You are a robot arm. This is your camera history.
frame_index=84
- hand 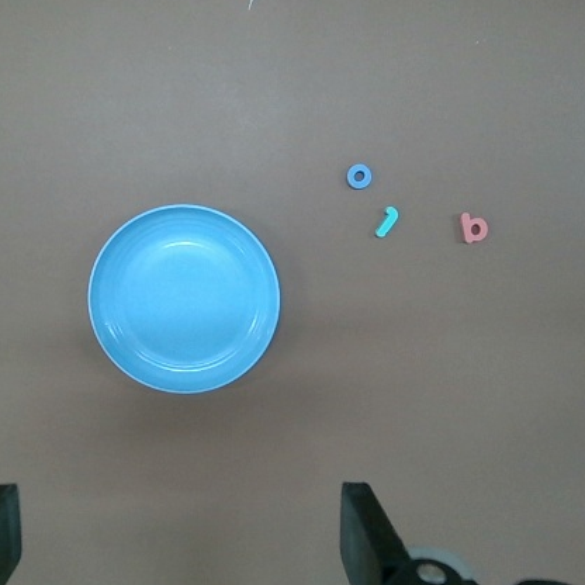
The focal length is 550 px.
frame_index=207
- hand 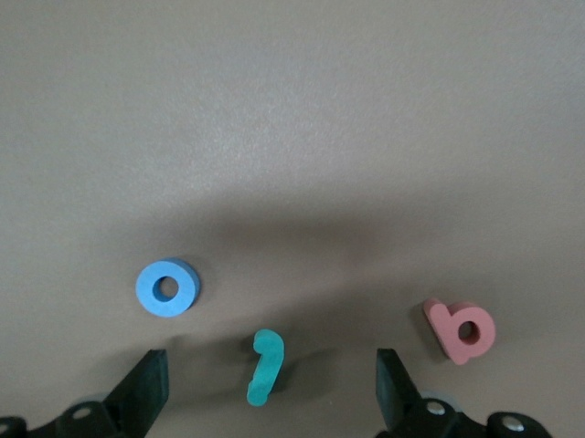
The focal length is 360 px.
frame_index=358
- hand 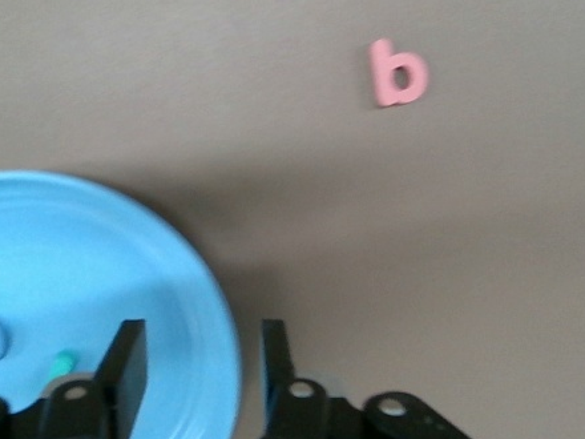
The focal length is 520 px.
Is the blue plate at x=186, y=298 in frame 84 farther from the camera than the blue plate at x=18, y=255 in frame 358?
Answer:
yes
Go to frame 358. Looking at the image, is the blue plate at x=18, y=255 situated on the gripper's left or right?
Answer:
left
